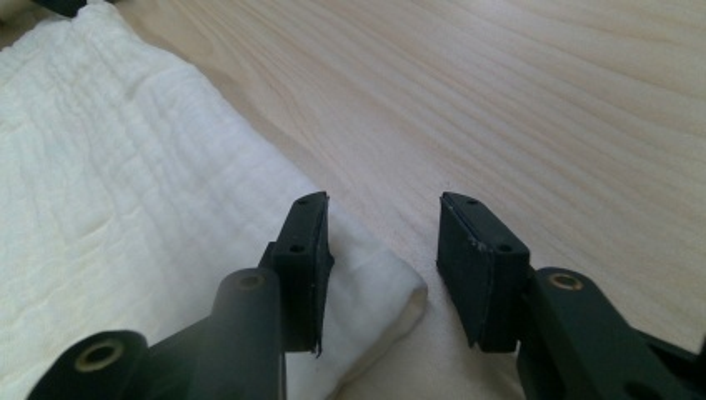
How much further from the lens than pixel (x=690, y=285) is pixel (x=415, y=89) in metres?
0.053 m farther.
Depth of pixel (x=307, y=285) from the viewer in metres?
Maybe 0.070 m.
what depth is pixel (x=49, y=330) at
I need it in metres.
0.122 m.
